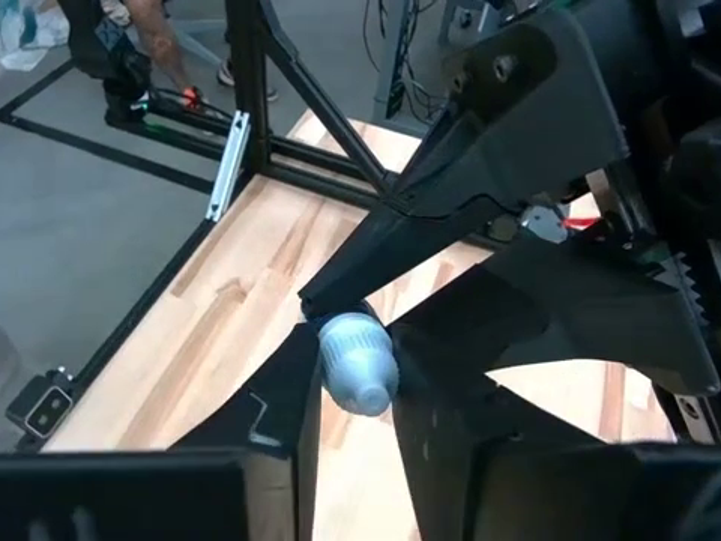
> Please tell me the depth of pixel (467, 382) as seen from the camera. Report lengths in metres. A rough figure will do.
That's 0.08 metres.
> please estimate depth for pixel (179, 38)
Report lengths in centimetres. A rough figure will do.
Somewhere near 227 centimetres.
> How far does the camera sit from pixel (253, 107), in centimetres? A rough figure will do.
Looks like 64 centimetres.
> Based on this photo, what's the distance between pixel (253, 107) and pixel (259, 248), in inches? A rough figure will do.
About 7 inches, straight-line.
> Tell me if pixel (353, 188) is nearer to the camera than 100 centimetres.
yes
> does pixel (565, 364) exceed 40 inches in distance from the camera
no
